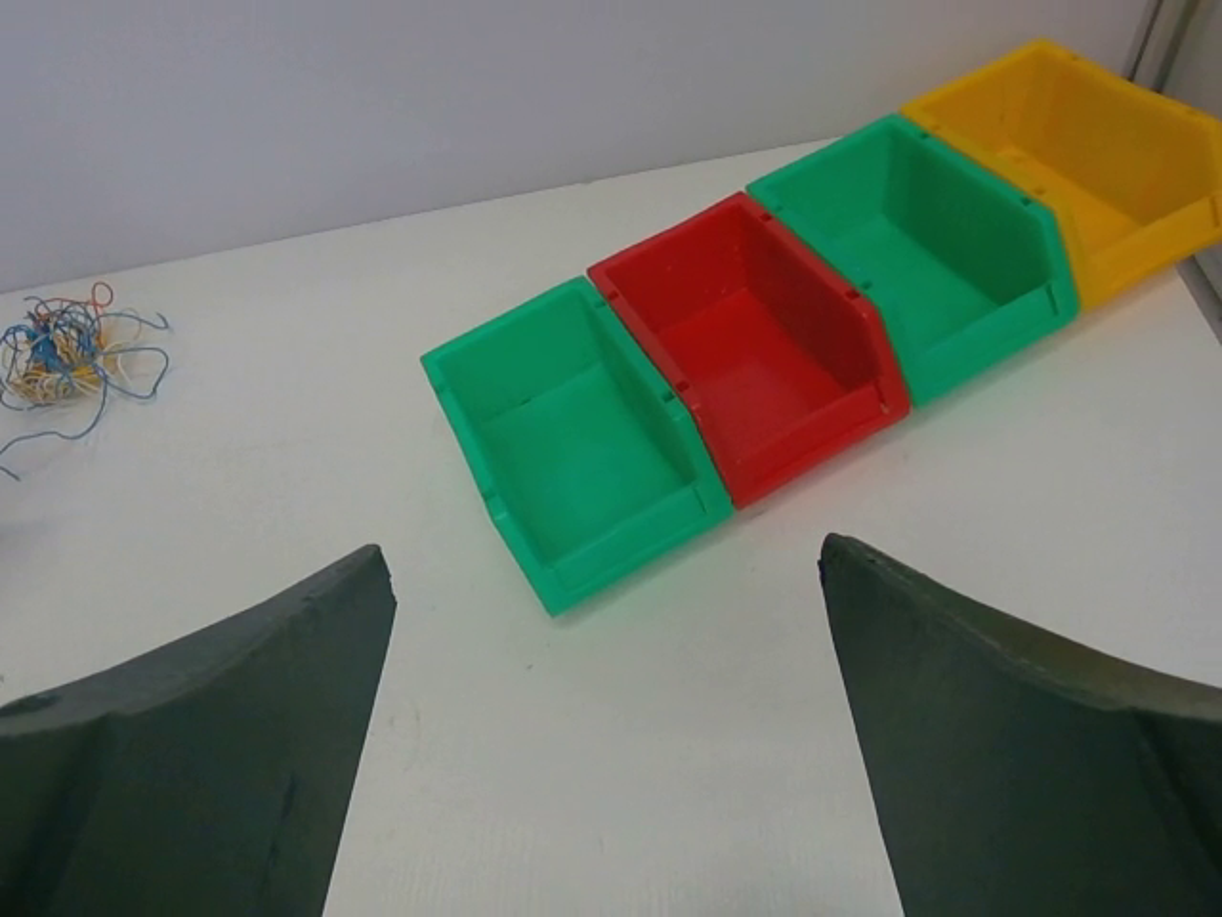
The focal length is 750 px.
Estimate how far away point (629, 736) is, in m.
0.393
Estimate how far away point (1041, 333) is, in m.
0.441
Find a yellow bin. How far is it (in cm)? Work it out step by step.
Location: (1121, 161)
Edge pixels: (1004, 57), (1189, 254)
Size in the image = sqrt((1189 - 1004)**2 + (254 - 57)**2) = 270 px
Physical size ~ 18.0 cm
Depth = focal length * physical size / size in the image = 750 * 18.0 / 270 = 50.0 cm
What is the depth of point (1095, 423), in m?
0.430
